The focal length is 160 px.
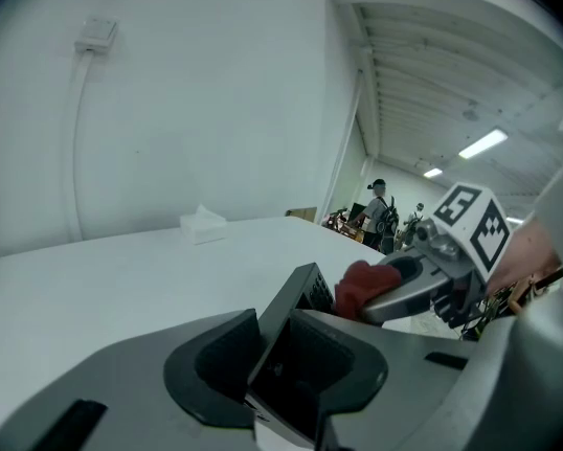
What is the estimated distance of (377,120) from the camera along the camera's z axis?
2615 millimetres

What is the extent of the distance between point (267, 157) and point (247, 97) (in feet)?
0.980

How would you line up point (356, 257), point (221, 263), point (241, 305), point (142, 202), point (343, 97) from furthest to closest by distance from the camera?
point (343, 97) > point (356, 257) > point (142, 202) > point (221, 263) > point (241, 305)

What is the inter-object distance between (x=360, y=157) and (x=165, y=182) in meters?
4.476

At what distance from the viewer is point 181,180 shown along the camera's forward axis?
0.458 meters

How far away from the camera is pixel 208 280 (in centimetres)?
26.6

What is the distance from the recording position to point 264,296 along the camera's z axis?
0.885 feet

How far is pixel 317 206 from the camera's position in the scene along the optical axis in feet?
5.630

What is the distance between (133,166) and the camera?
0.317 meters

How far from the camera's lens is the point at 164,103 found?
316 mm

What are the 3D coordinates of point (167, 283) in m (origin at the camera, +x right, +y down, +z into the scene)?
(-0.200, 0.101, 0.229)

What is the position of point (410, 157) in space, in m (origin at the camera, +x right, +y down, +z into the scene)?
(3.558, -1.904, 3.547)

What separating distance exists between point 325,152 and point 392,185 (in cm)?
414.7

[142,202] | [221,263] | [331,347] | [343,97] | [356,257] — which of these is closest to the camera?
[331,347]

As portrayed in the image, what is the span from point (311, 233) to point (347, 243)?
6.51 inches

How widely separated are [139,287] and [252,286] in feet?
0.675

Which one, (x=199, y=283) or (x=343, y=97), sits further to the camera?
(x=343, y=97)

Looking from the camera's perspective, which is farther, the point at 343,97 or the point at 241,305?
the point at 343,97

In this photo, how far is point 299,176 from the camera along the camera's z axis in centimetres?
113.2

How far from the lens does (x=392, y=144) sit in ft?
11.288

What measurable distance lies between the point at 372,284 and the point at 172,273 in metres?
0.323

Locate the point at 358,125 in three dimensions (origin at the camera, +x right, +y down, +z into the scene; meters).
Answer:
(1.552, -2.023, 2.752)

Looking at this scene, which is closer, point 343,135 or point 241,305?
point 241,305
